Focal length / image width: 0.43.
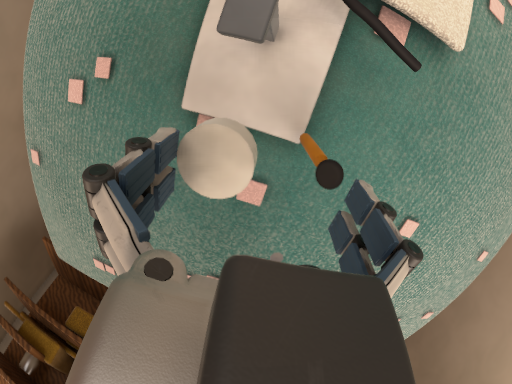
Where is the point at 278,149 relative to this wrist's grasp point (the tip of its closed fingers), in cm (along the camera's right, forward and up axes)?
(1.9, 7.5, 3.8)

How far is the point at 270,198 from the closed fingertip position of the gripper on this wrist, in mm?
105

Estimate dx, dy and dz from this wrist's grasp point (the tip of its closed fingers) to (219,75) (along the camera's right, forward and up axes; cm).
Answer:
(-3.7, 2.8, 9.8)

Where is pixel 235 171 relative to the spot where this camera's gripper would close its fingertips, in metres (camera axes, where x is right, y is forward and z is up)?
(-0.017, -0.011, 0.007)

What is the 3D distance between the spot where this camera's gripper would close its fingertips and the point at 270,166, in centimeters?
8.8

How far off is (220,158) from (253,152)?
0.021m

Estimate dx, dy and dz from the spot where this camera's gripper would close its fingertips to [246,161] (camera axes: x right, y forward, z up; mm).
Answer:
(-10, -15, 13)

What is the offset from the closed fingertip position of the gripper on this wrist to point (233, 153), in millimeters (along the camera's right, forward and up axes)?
(-18, -17, 18)

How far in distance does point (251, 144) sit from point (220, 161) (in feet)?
0.073

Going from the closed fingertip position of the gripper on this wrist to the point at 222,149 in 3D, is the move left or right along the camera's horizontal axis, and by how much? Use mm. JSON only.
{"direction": "left", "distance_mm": 25}

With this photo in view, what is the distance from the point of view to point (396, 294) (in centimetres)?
32.3

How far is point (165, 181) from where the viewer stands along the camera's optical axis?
132 millimetres

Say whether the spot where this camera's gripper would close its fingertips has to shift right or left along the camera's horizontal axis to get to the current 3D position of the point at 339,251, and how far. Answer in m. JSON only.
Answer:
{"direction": "right", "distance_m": 0.053}

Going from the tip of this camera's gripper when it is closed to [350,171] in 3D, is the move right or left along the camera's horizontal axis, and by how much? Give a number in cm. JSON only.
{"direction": "right", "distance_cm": 9.8}

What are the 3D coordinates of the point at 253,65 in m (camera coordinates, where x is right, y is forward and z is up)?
(-0.002, 0.171, 0.109)

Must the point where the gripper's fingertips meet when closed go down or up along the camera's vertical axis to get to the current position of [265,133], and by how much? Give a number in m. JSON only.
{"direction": "up", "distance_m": 0.053}

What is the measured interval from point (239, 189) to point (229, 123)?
0.043m

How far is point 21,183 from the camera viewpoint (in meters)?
0.951

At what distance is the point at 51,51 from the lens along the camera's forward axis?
0.576 feet

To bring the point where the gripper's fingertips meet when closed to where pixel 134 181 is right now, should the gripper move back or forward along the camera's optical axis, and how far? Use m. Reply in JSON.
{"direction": "back", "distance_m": 0.060}
